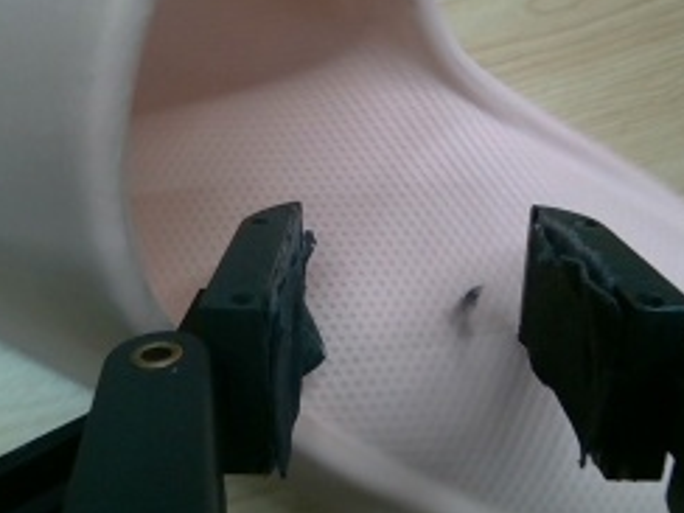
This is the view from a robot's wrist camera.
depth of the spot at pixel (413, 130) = 15 cm
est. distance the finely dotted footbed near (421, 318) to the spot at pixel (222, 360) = 6 cm
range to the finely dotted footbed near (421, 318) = 13 cm
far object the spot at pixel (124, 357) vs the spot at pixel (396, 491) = the spot at pixel (396, 491)
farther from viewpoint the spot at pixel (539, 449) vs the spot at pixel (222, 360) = the spot at pixel (539, 449)
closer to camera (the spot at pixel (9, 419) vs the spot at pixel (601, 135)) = the spot at pixel (9, 419)
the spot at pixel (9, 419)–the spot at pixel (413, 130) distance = 11 cm
